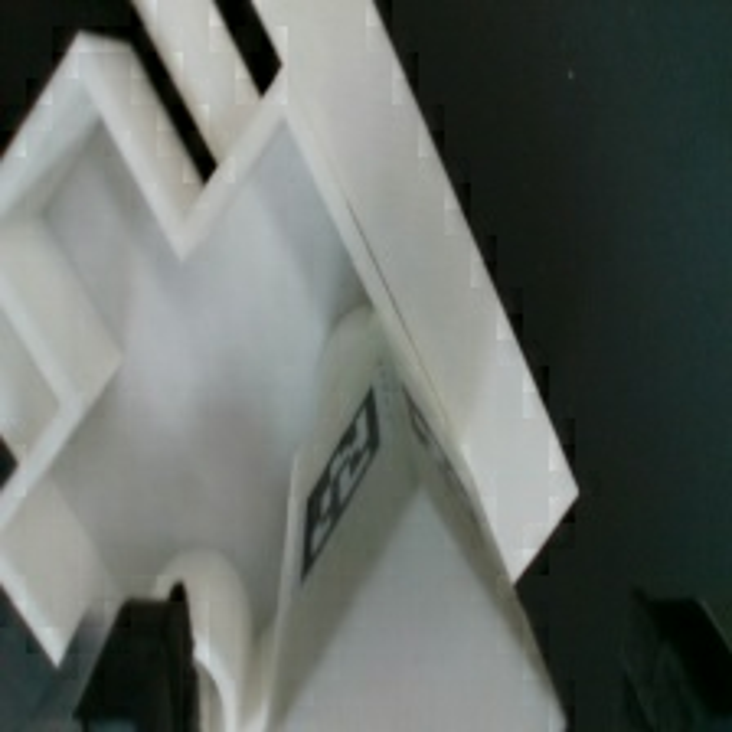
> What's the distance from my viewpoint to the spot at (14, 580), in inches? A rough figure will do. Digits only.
5
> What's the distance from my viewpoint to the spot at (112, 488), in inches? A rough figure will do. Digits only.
6
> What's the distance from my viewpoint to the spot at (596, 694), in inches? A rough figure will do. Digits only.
7
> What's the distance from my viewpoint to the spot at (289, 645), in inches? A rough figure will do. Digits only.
3
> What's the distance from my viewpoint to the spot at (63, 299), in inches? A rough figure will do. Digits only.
5
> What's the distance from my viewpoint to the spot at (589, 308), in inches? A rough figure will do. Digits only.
6
